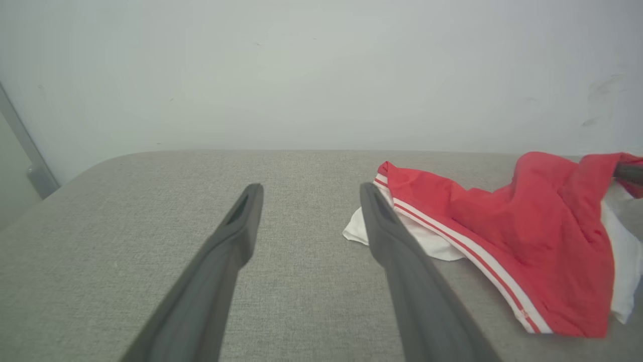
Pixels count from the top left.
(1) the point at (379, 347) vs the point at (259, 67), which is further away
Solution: the point at (259, 67)
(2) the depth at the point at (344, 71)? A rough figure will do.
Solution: 0.53m
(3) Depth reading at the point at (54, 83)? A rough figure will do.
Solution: 0.52m
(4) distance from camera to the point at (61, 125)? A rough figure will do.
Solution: 0.58m
